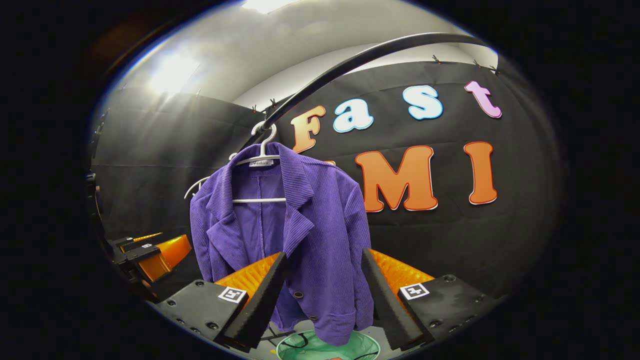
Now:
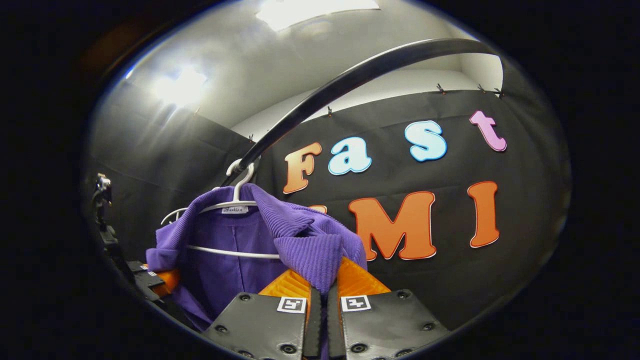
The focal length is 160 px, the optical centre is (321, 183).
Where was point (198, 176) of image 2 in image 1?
[209, 149]
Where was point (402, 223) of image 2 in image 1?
[404, 174]
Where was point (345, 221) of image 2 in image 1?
[353, 173]
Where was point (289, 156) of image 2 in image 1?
[295, 119]
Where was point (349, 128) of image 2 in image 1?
[350, 91]
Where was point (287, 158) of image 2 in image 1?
[293, 121]
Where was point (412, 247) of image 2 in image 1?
[415, 198]
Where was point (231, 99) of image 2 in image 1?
[227, 76]
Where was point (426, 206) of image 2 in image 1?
[425, 159]
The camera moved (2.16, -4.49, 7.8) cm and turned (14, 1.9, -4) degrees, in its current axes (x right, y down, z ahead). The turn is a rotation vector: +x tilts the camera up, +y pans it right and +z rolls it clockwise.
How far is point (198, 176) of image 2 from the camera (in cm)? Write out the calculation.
Match in image 1: (209, 149)
Lens distortion: too large to triangulate
Estimated depth ~ 83.1 cm
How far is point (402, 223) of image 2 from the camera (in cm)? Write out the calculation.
Match in image 1: (404, 174)
Lens distortion: too large to triangulate
Estimated depth ~ 58.8 cm
